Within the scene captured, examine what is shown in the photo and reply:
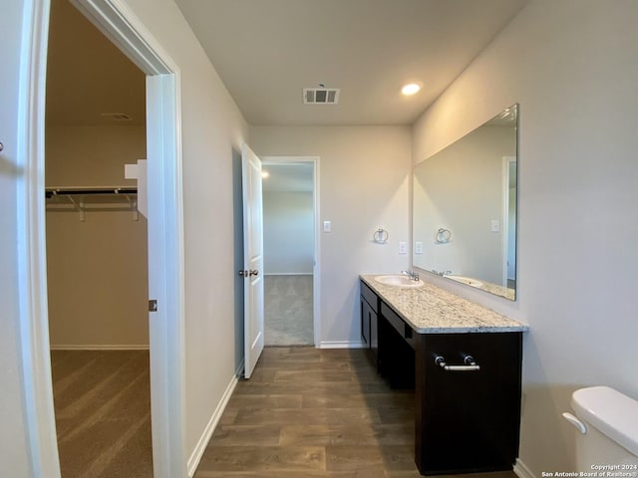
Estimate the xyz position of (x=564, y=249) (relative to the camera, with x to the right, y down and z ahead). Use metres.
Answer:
(1.06, 0.05, 1.19)

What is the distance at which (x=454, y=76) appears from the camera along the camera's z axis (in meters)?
1.99

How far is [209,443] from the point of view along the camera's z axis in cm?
168

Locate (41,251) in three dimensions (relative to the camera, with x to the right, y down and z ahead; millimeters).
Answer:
(-666, 30, 662)

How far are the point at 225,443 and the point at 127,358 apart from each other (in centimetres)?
176

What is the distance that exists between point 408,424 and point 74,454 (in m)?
2.02

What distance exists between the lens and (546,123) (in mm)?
1282

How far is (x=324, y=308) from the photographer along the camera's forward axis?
2.99 m

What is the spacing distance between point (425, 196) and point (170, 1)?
7.59ft

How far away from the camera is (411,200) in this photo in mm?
2947

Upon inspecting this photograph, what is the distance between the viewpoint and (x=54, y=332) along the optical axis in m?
2.93

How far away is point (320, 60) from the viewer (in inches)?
70.1

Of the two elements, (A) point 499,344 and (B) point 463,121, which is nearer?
(A) point 499,344

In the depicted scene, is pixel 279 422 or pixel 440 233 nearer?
pixel 279 422

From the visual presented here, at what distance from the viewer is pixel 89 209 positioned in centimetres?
290

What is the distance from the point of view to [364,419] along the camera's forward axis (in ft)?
6.17

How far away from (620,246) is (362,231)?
209 centimetres

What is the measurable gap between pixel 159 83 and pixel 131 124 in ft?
6.49

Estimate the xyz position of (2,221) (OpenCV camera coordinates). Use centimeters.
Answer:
(-69, -4, 60)

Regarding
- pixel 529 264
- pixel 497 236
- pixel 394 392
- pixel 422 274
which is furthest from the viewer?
pixel 422 274

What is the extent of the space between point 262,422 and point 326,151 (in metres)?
2.47

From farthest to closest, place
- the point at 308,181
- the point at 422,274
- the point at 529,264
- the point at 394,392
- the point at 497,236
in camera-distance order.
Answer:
the point at 308,181
the point at 422,274
the point at 394,392
the point at 497,236
the point at 529,264

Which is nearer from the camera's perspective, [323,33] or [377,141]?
[323,33]
